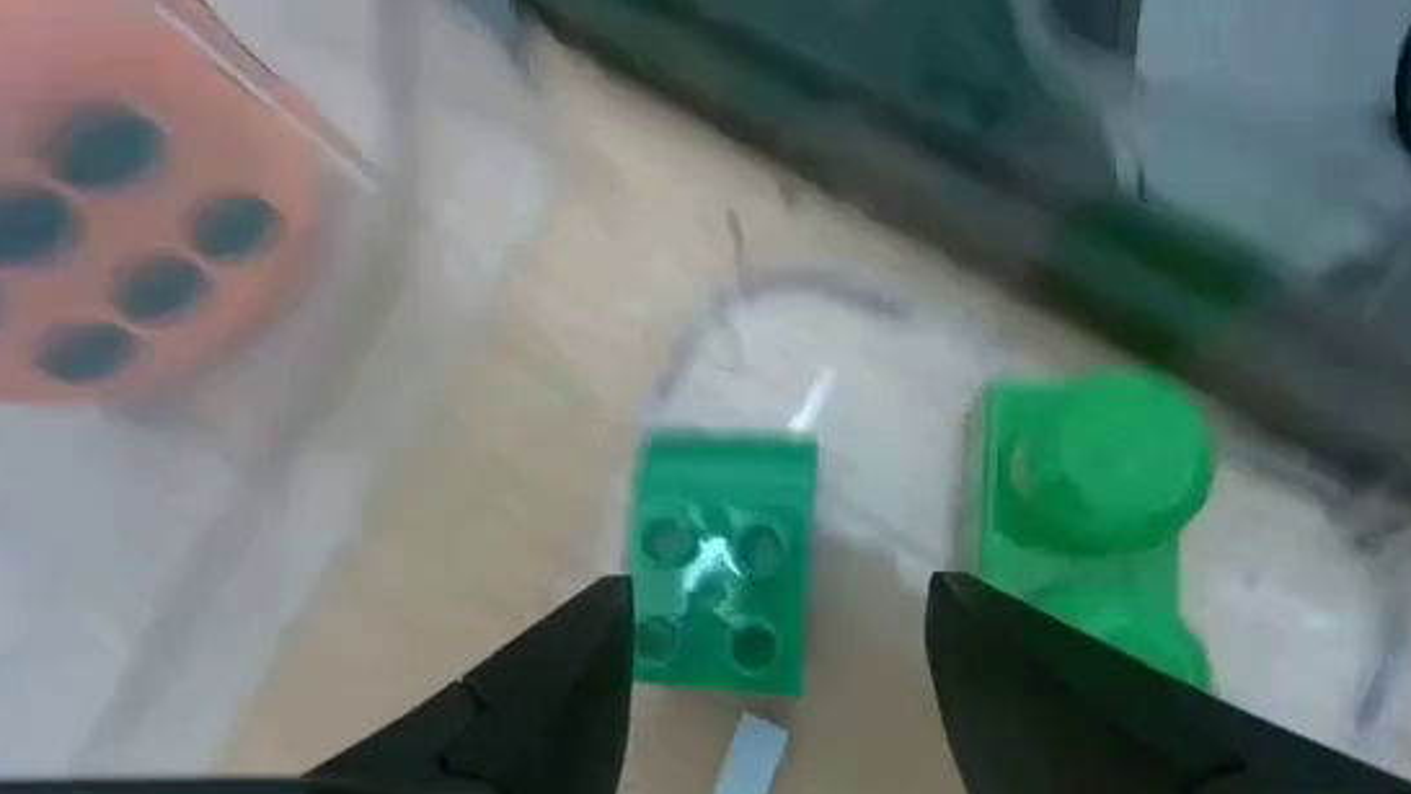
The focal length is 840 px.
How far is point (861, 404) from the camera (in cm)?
16.8
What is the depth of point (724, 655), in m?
0.135
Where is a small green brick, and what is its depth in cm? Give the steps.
Location: (727, 562)
Edge pixels: (712, 688), (726, 430)
Span in the image = sqrt((726 - 712)^2 + (688 - 430)^2) = 258 px
Real span: about 4.5 cm
Distance = focal length * real span / span in the image = 840 * 4.5 / 258 = 14.7 cm
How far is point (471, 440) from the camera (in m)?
0.179
